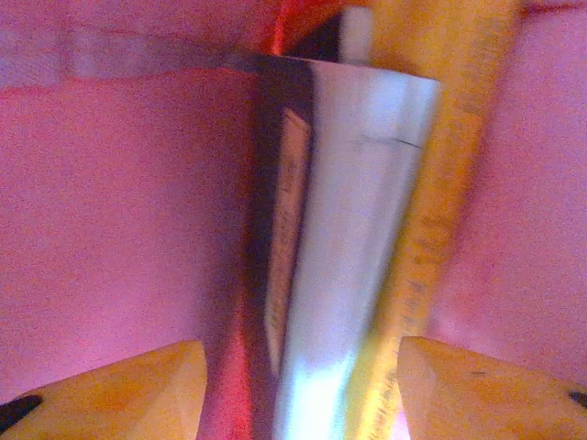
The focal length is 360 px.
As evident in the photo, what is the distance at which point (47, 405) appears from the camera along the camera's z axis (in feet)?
0.20

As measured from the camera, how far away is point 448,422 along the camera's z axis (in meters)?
0.06

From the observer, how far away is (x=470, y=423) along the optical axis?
5.6 centimetres

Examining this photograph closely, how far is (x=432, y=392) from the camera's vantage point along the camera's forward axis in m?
0.07

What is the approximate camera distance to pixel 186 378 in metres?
0.08

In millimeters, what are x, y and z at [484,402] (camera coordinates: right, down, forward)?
(32, 30, 60)

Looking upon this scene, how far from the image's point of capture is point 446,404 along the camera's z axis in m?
0.06

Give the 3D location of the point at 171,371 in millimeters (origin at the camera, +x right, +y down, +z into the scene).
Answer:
(-25, 30, 73)

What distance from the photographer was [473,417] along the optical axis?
56 mm

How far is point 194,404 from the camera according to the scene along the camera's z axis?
85 mm

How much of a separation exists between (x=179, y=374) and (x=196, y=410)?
0.02m

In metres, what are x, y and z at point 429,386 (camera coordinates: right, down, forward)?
(0.027, 0.032, 0.072)

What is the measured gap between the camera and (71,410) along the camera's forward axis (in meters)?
0.06
